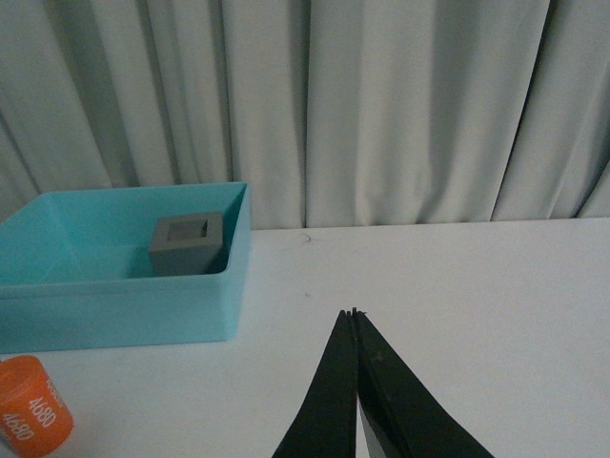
The scene depth at the point at column 71, row 66 is 51.7 centimetres.
The point at column 148, row 402 appears at a camera distance of 37.7 centimetres.
Relative to the camera, the orange cylinder at column 31, row 406 sits at a depth of 30.7 centimetres.
Along the depth axis, the point at column 326, row 79 lies beyond the point at column 530, row 367 by 11.0 centimetres.
